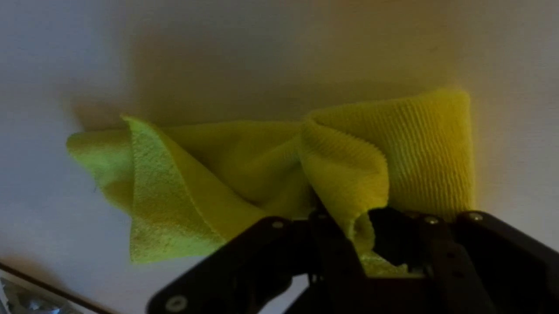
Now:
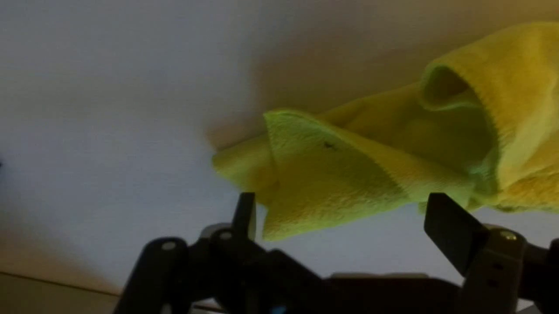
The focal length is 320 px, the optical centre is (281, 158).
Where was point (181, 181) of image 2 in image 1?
[48, 127]
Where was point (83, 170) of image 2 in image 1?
out of view
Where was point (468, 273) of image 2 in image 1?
on the gripper
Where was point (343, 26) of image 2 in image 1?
out of view
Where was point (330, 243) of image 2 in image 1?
hidden
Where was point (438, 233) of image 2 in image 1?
on the gripper
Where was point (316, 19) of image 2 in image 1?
out of view
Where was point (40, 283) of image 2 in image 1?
out of view
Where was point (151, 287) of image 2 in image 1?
on the gripper
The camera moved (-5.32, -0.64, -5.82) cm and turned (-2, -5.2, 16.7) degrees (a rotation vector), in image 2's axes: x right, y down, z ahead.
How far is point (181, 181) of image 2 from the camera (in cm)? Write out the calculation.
In image 1: (48, 127)
Lens distortion: small
With the camera's turn undone = (48, 127) rotated by (2, 5.2, -16.7) degrees = (89, 178)
Shift in x = 89 - 181 = -92 px
Pixels from centre = 89 - 281 = -192 px
Depth = (focal length × move right - pixels from centre × move ahead) / shift = (320 × (-5.32) - (-192) × (-5.82)) / (-92) = (-1702.4 - 1117.44) / (-92) = -2819.84 / (-92) = 30.7 cm
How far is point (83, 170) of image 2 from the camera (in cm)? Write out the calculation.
In image 1: out of view, so can't triangulate
Depth ≈ 32.0 cm
